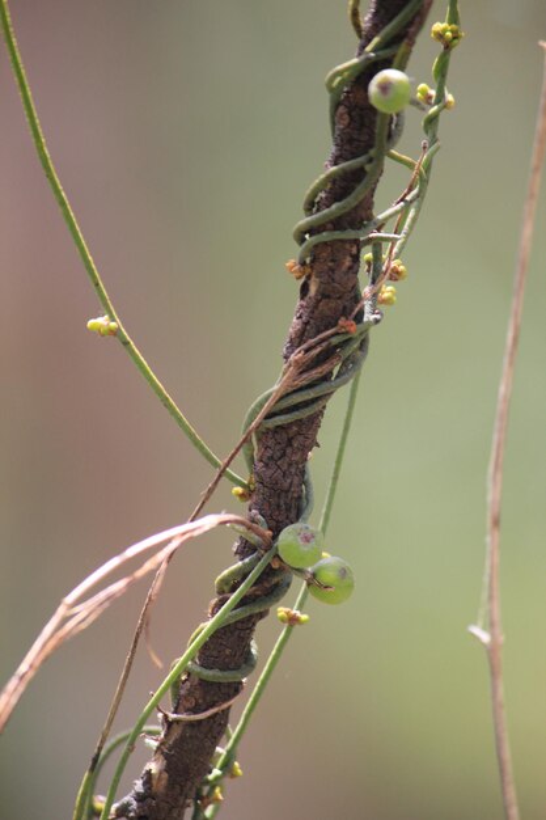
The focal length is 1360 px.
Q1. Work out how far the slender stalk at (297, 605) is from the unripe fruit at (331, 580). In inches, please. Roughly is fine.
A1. 1

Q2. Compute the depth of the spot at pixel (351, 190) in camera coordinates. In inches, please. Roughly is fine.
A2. 7

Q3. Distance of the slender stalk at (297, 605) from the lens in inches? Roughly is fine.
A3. 8

